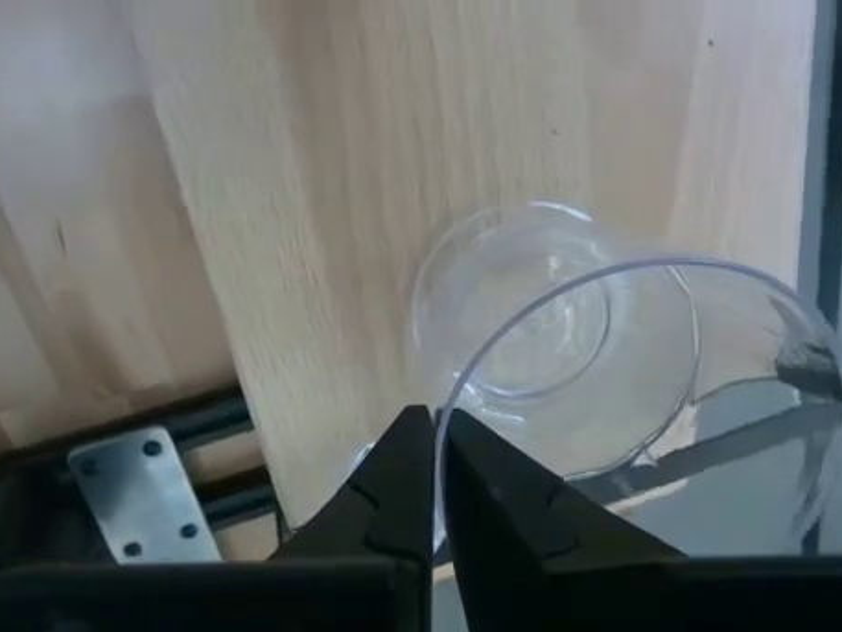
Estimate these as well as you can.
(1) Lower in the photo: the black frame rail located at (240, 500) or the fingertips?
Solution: the black frame rail located at (240, 500)
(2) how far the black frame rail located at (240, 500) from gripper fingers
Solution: ~0.254 m
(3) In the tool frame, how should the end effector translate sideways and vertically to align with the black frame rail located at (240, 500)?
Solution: 0.094 m left, 0.149 m down
